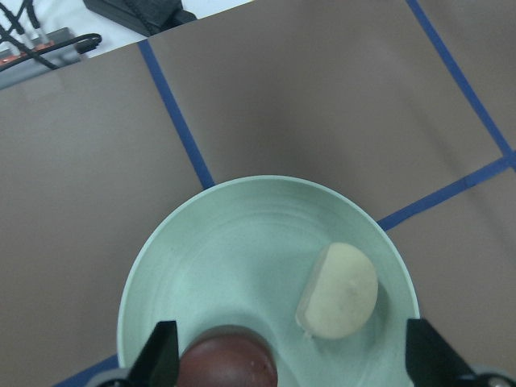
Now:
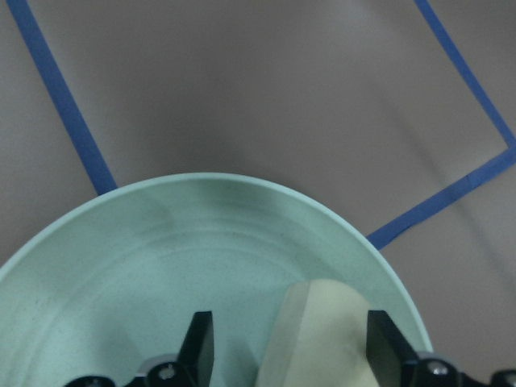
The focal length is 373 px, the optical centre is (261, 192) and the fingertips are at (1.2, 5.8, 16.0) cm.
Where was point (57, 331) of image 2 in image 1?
[182, 267]
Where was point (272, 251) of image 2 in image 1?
[312, 227]
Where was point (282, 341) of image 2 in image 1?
[312, 280]
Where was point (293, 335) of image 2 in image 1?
[320, 276]
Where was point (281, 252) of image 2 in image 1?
[318, 228]
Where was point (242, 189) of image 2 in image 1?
[293, 186]
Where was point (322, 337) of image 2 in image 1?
[339, 277]
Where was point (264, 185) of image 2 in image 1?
[309, 184]
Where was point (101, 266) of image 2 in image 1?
[207, 231]
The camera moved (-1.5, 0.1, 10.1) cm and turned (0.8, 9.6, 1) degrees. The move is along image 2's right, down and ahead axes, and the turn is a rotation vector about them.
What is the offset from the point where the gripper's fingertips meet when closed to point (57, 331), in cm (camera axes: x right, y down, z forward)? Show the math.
Same point in image 1: (182, 267)
Lens distortion: small
Without the rotation = (182, 267) rotated by (-0.8, -9.6, -1) degrees = (115, 278)
Shift in x = 115 - 57 = 58 px
Pixels from centre = 115 - 261 = -146 px
Depth = (focal length · move right - pixels from centre · move ahead) / shift = (373 · (-1.5) - (-146) · 10.1) / 58 = (-559.5 - (-1474.6)) / 58 = 915.1 / 58 = 15.8 cm
Right of the camera = (x - centre x) · depth / focal length = (57 - 261) · 15.8 / 373 = -8.6 cm
Down from the camera = (y - centre y) · depth / focal length = (331 - 192) · 15.8 / 373 = 5.9 cm
Offset = (right, down, depth) - fingertips = (-8.6, 5.9, 15.8) - (1.2, 5.8, 16.0) = (-9.8, 0.1, -0.2) cm
Between the fingers? no
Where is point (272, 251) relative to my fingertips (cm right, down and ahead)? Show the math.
Same point in image 1: (312, 227)
Lens distortion: small, but the parallax is too slight for a reliable depth
Depth ≈ 18.9 cm
Right of the camera = (x - centre x) · depth / focal length = (272 - 261) · 18.9 / 373 = 0.6 cm
Down from the camera = (y - centre y) · depth / focal length = (251 - 192) · 18.9 / 373 = 3.0 cm
Offset = (right, down, depth) - fingertips = (0.6, 3.0, 18.9) - (1.2, 5.8, 16.0) = (-0.6, -2.8, 2.9) cm
Between the fingers? no
